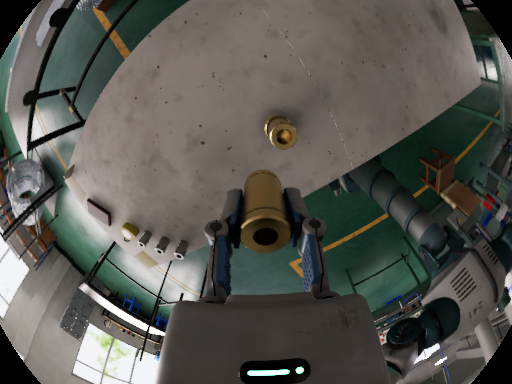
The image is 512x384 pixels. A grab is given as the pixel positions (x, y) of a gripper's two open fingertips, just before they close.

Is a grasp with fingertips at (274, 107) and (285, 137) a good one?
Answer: No

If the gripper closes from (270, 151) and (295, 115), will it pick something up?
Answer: Yes

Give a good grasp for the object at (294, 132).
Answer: [[266, 143], [296, 122]]

